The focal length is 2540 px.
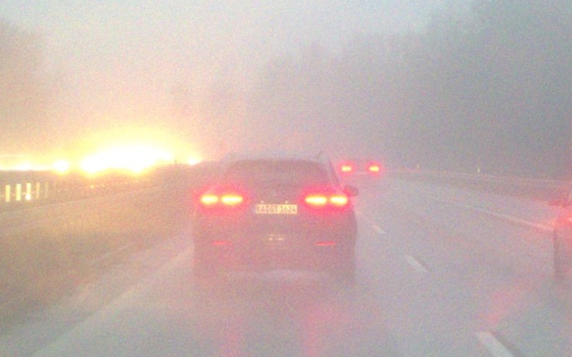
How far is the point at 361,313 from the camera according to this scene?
27.7 metres

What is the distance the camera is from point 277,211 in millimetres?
27476

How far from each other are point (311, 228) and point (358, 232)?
20.3 inches

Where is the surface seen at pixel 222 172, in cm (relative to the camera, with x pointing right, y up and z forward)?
(-68, 7, 2748)

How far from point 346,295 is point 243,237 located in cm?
128

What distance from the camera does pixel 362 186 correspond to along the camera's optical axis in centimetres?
2758

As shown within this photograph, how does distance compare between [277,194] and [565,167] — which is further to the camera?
[565,167]

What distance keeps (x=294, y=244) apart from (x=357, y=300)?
2.98 ft

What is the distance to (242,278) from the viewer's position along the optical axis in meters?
27.5

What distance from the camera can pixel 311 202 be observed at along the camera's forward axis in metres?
27.5

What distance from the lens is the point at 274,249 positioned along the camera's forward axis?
90.2 feet

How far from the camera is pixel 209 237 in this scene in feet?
90.1

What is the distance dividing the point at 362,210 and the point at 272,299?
136cm

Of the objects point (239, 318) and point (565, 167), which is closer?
point (239, 318)

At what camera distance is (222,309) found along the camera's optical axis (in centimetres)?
2750

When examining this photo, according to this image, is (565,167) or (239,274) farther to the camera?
(565,167)

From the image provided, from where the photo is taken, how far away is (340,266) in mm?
27448

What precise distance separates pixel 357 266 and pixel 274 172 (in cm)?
135

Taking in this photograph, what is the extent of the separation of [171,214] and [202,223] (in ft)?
1.12

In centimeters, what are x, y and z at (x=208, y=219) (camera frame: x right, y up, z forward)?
(-83, -44, 2730)

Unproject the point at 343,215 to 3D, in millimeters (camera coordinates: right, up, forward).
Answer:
(618, -402, 27510)
